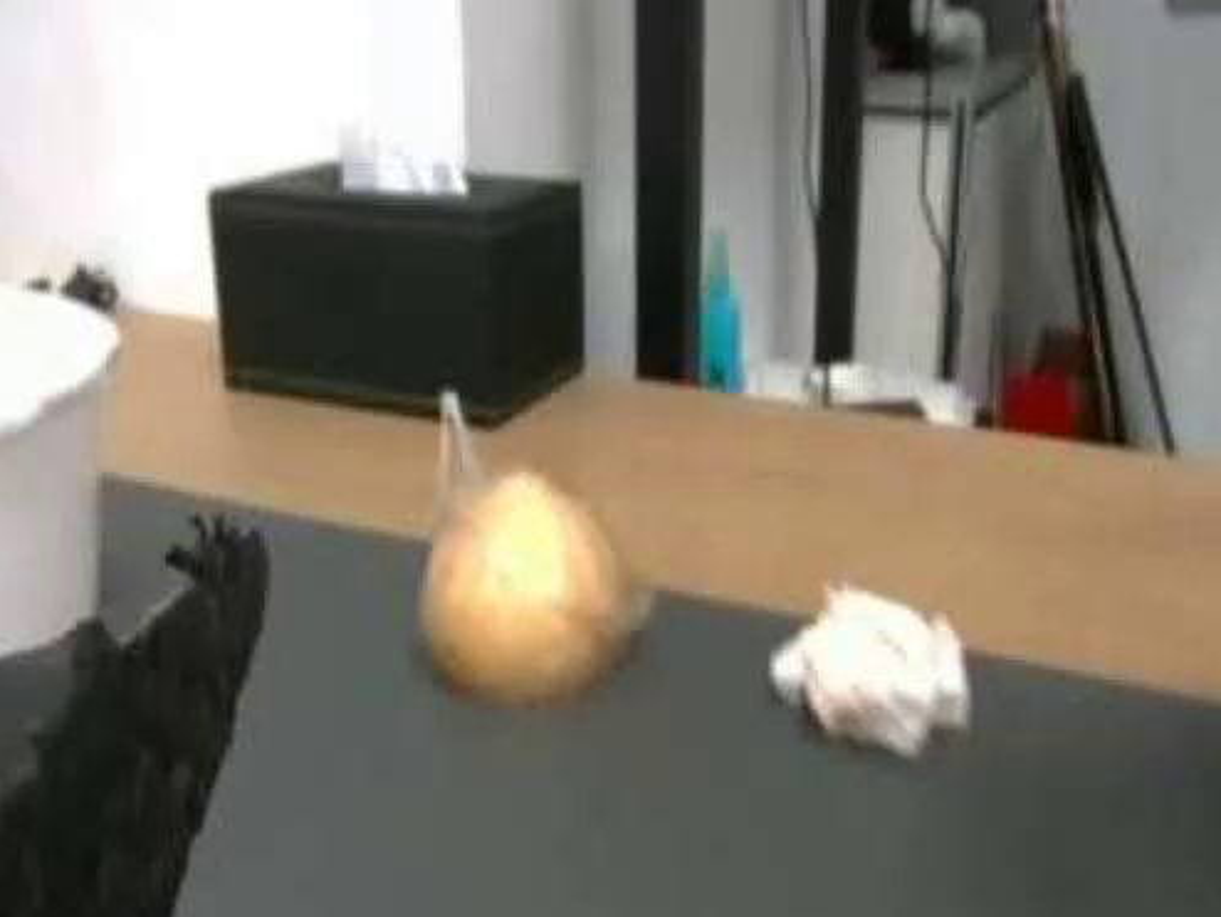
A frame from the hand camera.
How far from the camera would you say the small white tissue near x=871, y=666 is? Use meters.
0.429 meters
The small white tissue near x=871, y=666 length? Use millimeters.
68 millimeters
